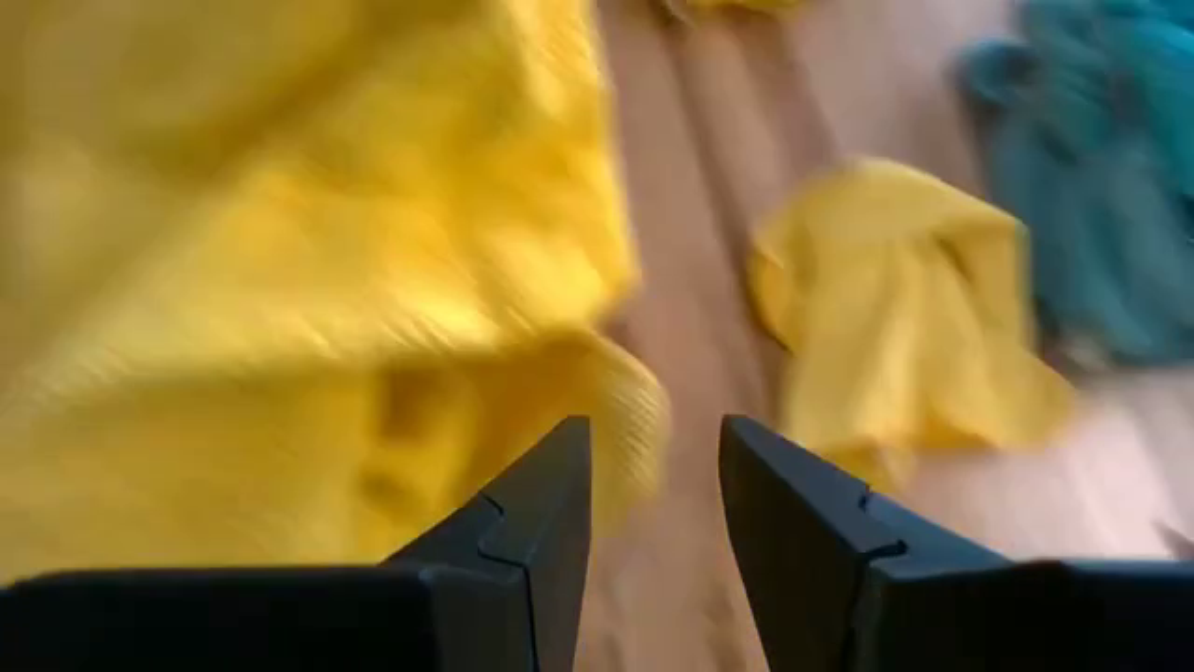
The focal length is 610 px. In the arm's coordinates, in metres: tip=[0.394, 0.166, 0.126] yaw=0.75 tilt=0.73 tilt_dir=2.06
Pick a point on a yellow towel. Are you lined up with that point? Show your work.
Yellow towel: at (888, 258)
Where the gripper would land if lowered vertically: (551, 502)
Offset right in the picture ~ 0.148 m
Offset up in the picture ~ 0.109 m
Picture right, in the arm's axes = (cos(yaw), sin(yaw)) = (cos(0.75), sin(0.75)) = (0.732, 0.682)
Picture up, in the arm's axes = (-sin(yaw), cos(yaw)) = (-0.682, 0.732)
Move = offset right * picture right + offset up * picture up = 0.148 * (0.732, 0.682) + 0.109 * (-0.682, 0.732) = (0.034, 0.181) m
New position = tip + move = (0.394, 0.166) + (0.034, 0.181) = (0.428, 0.347) m
Distance to move = sqrt(0.034**2 + 0.181**2) = 0.184 m
Lined up (within 0.02 m)? 0.184 >= 0.02, so no
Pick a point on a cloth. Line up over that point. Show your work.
Cloth: at (1079, 94)
Where the gripper would land if lowered vertically: (551, 502)
Offset right in the picture ~ 0.259 m
Offset up in the picture ~ 0.205 m
Picture right, in the arm's axes = (cos(yaw), sin(yaw)) = (cos(0.75), sin(0.75)) = (0.732, 0.682)
Picture up, in the arm's axes = (-sin(yaw), cos(yaw)) = (-0.682, 0.732)
Move = offset right * picture right + offset up * picture up = 0.259 * (0.732, 0.682) + 0.205 * (-0.682, 0.732) = (0.050, 0.327) m
New position = tip + move = (0.394, 0.166) + (0.050, 0.327) = (0.444, 0.493) m
Distance to move = sqrt(0.050**2 + 0.327**2) = 0.331 m
Lined up before moving (within 0.02 m)? 0.331 >= 0.02, so no
